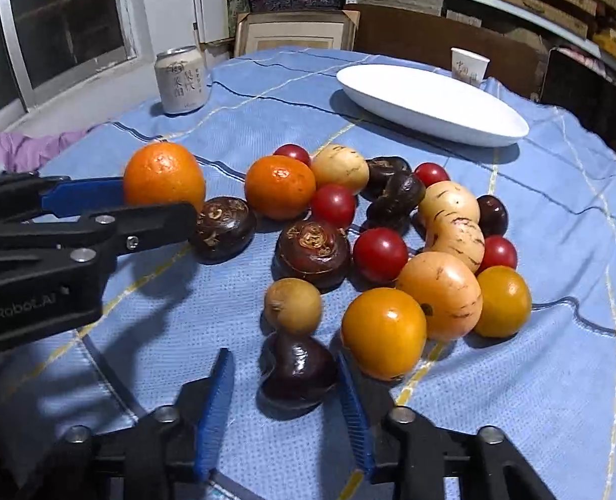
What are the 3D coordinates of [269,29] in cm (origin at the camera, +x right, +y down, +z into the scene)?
(-17.2, -113.8, 128.2)

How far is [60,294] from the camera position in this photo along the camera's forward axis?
57 mm

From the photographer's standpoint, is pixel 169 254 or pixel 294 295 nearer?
pixel 294 295

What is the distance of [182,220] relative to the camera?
0.397ft

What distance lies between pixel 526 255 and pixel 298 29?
151.7 cm

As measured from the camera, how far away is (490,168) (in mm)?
271

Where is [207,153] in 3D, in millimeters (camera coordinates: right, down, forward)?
(-93, -93, 272)

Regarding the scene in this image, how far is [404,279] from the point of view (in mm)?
135

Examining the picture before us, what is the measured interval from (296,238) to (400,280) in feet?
0.191

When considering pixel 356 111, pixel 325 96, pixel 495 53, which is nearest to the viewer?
pixel 356 111

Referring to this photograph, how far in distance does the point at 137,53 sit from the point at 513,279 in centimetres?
159.1

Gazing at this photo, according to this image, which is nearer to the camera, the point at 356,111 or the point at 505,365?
the point at 505,365

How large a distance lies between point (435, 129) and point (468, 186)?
7.0cm

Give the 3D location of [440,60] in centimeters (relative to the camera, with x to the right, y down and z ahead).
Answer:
(59.1, -84.3, 108.2)

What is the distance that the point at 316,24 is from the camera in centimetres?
118.7

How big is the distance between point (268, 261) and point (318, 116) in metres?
0.224

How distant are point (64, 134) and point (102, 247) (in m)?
0.796

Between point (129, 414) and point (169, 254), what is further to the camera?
point (169, 254)

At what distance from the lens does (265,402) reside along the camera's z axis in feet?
0.389

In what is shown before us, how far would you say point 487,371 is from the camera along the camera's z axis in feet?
0.407

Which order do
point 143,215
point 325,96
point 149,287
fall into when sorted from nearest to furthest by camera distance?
point 143,215 < point 149,287 < point 325,96

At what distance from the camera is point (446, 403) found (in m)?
0.117

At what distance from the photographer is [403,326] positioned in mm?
112
